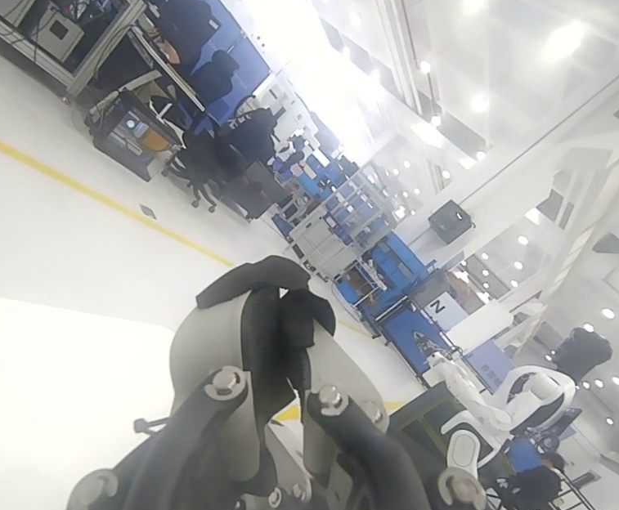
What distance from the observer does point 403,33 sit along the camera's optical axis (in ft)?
31.745

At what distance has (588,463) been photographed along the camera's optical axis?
7.573 metres

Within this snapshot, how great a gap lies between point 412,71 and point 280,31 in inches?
130.35

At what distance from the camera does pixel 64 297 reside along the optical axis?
4.561 ft

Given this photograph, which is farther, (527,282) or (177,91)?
(527,282)

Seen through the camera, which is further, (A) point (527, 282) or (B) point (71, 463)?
(A) point (527, 282)

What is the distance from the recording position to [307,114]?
16.496ft

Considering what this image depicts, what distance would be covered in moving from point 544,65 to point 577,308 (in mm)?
5985

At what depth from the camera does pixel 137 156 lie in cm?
290.5

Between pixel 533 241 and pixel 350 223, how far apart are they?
580.3 centimetres

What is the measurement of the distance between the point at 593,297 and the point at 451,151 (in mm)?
5290

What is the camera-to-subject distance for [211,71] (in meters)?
3.799

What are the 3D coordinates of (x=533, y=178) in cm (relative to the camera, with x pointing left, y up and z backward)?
(-439.3, 140.3, -787.2)

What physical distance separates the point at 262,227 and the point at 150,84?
2.857m

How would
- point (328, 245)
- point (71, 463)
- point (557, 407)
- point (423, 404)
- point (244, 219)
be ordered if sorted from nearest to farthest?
point (71, 463)
point (557, 407)
point (423, 404)
point (244, 219)
point (328, 245)

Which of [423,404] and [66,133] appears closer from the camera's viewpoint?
[66,133]

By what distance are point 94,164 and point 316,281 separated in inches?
166.44

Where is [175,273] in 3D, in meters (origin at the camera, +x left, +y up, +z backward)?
(0.878, -0.138, -2.298)

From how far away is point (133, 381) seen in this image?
0.463 meters

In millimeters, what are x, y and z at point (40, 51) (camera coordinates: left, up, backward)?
(1819, 1328, -2537)

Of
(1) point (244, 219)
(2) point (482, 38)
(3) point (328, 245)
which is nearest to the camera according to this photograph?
(1) point (244, 219)

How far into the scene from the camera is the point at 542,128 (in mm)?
7786

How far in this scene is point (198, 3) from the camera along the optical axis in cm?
287.7
